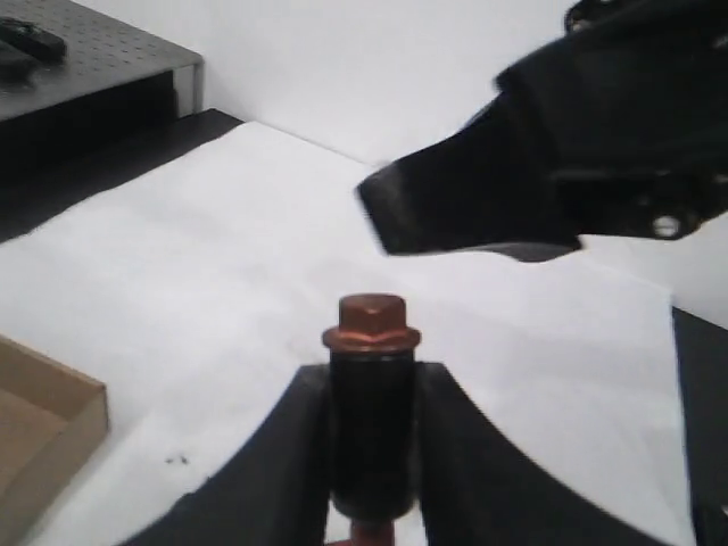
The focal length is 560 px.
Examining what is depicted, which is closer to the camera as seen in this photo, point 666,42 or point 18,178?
point 666,42

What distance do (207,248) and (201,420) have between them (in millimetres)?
201

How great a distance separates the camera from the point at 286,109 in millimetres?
776

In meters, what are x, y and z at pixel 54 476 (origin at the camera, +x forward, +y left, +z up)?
(0.331, 0.181, -0.133)

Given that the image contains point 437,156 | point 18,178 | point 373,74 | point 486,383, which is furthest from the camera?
point 373,74

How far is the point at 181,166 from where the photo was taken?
667mm

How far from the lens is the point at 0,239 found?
504mm

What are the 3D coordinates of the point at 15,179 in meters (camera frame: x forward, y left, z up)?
(0.579, 0.357, 0.071)

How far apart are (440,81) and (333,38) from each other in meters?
0.145

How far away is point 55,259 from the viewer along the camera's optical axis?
1.632 feet

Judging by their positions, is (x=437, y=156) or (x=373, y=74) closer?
(x=437, y=156)

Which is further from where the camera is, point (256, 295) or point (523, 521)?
point (256, 295)

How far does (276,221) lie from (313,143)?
0.673ft

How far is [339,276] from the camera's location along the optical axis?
0.568m

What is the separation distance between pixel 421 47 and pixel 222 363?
41.6cm

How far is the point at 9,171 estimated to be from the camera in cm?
58.6

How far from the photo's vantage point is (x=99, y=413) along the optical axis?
1.184 ft

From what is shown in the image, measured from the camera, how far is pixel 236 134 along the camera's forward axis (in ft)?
2.501

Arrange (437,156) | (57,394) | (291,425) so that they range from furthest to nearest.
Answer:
(57,394) > (437,156) > (291,425)

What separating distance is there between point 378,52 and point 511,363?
390 millimetres

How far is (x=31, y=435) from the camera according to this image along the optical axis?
0.362m

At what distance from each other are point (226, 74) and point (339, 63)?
0.188 m

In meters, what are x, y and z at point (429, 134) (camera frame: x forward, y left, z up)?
(0.691, -0.079, 0.140)
